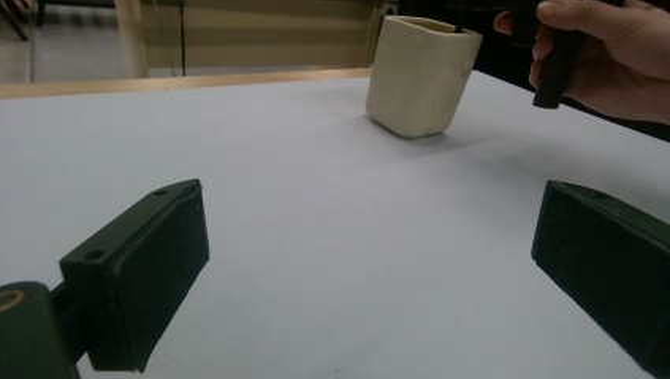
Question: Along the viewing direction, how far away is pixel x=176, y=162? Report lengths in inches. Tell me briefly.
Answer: The range from the camera to pixel x=176, y=162 is 10.4 inches.

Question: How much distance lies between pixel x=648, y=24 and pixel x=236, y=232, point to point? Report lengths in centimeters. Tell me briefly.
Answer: A string stretched from pixel x=648, y=24 to pixel x=236, y=232 would measure 33.8 centimeters.

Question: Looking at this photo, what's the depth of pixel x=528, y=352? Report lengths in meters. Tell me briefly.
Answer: Pixel x=528, y=352 has a depth from the camera of 0.178 meters.

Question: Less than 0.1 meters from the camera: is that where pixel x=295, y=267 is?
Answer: Nope.

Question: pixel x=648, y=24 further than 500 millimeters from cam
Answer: Nope.

